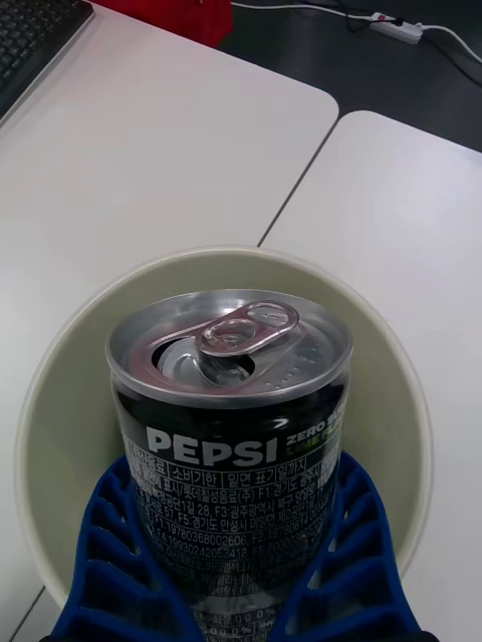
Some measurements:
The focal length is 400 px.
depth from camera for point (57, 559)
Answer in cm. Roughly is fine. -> 18
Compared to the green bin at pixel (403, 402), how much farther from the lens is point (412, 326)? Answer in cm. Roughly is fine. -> 24
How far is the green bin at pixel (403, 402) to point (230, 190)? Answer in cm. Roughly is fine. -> 39
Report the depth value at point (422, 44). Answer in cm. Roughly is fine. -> 173
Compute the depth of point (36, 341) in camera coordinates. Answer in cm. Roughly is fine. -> 45
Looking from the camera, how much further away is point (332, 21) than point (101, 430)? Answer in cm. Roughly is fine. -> 153
